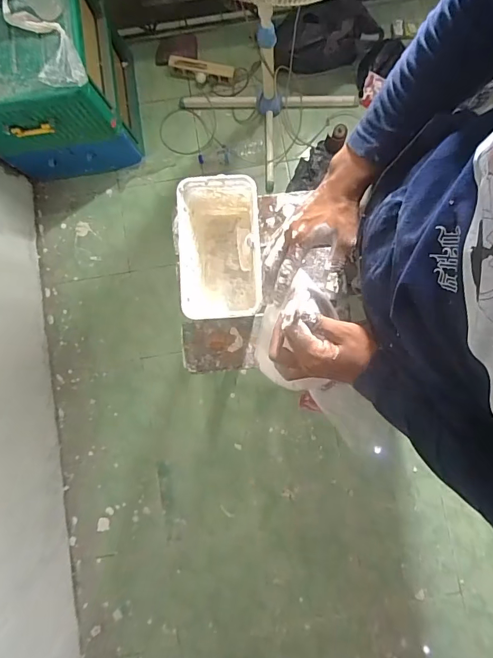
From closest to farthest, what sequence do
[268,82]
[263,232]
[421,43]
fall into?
[421,43], [263,232], [268,82]

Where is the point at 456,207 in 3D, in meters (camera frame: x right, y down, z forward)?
(0.171, -0.100, 0.308)

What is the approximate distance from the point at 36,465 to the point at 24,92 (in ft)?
3.46

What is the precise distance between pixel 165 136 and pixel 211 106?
19.4cm

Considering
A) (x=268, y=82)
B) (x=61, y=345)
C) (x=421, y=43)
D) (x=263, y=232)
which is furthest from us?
(x=61, y=345)

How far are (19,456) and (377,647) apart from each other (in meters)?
1.25

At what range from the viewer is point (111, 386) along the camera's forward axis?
4.716ft

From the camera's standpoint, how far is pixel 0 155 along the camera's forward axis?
1235 millimetres

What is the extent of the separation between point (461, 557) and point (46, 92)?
1.79m

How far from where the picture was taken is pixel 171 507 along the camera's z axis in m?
1.44

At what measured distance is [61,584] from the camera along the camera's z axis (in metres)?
1.41

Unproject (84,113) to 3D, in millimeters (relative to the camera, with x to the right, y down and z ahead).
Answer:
(-422, -582, 1073)

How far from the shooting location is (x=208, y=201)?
0.64 metres

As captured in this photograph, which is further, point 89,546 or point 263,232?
point 89,546

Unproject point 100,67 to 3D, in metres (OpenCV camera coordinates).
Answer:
(-0.433, -0.800, 1.202)

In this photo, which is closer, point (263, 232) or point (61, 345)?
point (263, 232)

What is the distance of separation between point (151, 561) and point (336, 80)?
1.76 m

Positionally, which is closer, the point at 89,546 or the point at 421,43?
the point at 421,43

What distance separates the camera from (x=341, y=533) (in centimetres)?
138.3

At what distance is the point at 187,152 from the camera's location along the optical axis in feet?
4.61

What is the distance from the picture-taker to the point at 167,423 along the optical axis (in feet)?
4.71

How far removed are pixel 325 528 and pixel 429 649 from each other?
50.5 centimetres

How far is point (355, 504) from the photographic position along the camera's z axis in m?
1.37
